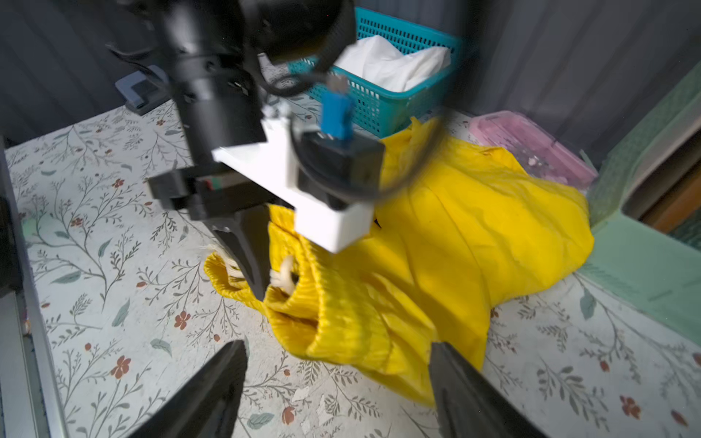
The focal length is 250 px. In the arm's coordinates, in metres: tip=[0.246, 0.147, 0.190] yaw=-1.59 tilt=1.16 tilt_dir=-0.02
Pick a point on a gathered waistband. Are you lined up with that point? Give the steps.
Gathered waistband: pixel (341, 303)
Going straight down, the gripper lands at: (338, 402)
Error right in the picture ≈ 0.000 m
Error up in the picture ≈ 0.025 m
Picture right, in the arm's axes = (cos(yaw), sin(yaw)) = (cos(-1.59), sin(-1.59)) = (-0.019, -1.000)
Picture up, in the arm's axes = (-sin(yaw), cos(yaw)) = (1.000, -0.019)
Move = error right × picture right + error up × picture up = 0.000 × (-0.019, -1.000) + 0.025 × (1.000, -0.019) = (0.025, 0.000) m
Goal = tip + move = (0.246, 0.147) + (0.025, 0.000) = (0.271, 0.147) m
Distance to move = √(0.025² + 0.000²) = 0.025 m
Lined up (within 0.02 m)? 0.025 ≥ 0.02, so no
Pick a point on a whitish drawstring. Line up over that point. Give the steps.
Whitish drawstring: pixel (286, 272)
Going straight down, the gripper lands at: (338, 402)
Error right in the picture ≈ -0.035 m
Error up in the picture ≈ 0.051 m
Picture right, in the arm's axes = (cos(yaw), sin(yaw)) = (cos(-1.59), sin(-1.59)) = (-0.019, -1.000)
Picture up, in the arm's axes = (-sin(yaw), cos(yaw)) = (1.000, -0.019)
Move = error right × picture right + error up × picture up = -0.035 × (-0.019, -1.000) + 0.051 × (1.000, -0.019) = (0.052, 0.034) m
Goal = tip + move = (0.246, 0.147) + (0.052, 0.034) = (0.298, 0.181) m
Distance to move = √(0.052² + 0.034²) = 0.062 m
Lined up before moving (within 0.02 m)? 0.062 ≥ 0.02, so no
